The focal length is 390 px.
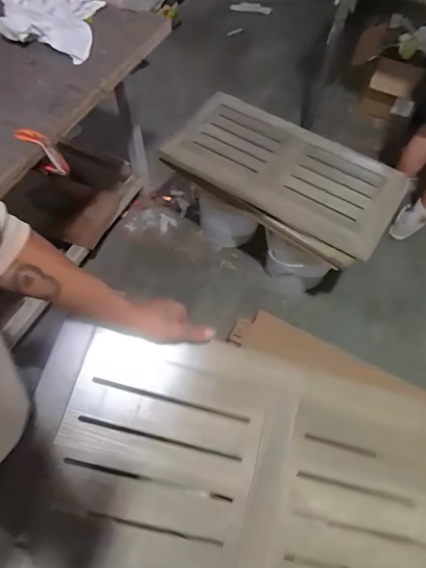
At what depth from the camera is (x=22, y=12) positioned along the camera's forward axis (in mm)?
960

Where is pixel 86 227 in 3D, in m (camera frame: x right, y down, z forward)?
(-0.533, -0.238, 1.638)

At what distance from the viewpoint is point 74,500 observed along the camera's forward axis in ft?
1.830

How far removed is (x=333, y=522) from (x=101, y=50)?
3.881 ft

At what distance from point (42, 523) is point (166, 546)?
17.2cm

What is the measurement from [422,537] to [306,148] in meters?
1.092

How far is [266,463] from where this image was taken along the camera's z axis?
62.6 centimetres

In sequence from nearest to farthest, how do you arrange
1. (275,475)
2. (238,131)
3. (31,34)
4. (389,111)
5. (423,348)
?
(275,475) → (31,34) → (238,131) → (423,348) → (389,111)

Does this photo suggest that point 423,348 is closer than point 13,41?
No

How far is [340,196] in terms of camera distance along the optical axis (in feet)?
3.994

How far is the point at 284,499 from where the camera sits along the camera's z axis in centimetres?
61.4

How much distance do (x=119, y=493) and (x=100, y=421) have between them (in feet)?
0.340

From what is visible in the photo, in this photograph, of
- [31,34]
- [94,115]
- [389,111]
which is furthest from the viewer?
[389,111]

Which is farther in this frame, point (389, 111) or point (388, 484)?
point (389, 111)

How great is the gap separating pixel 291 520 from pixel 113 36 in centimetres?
118.3

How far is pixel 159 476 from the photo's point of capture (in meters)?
0.594

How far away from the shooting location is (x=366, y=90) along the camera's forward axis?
6.476 feet

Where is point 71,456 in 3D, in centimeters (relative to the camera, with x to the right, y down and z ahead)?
(-20.5, 25.0, 57.5)

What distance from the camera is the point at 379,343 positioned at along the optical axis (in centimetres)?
154.8

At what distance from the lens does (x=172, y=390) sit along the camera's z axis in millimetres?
622

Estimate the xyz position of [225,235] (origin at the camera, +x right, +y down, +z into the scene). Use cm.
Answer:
(5.3, -21.1, 164.4)

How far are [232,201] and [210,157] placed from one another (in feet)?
0.538

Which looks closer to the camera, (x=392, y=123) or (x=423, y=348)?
(x=423, y=348)
